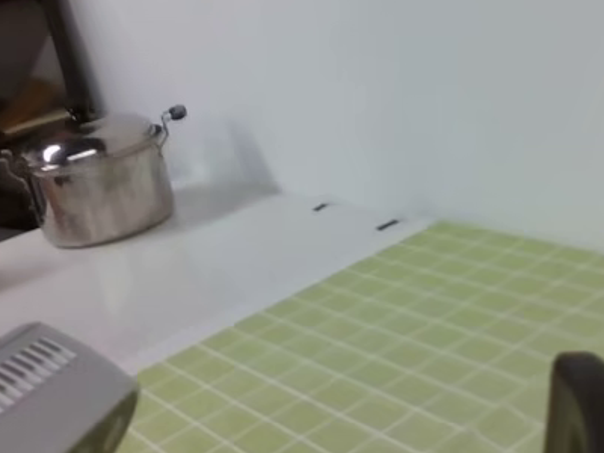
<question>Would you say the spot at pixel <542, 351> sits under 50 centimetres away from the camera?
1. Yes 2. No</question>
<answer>2</answer>
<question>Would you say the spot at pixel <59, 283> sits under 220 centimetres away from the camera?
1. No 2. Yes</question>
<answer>2</answer>
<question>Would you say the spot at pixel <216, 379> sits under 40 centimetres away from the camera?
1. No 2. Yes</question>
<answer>1</answer>
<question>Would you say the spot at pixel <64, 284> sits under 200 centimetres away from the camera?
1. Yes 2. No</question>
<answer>1</answer>
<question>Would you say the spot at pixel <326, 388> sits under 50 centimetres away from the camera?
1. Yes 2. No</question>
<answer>2</answer>
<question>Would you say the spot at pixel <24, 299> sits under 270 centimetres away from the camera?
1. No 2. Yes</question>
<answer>2</answer>
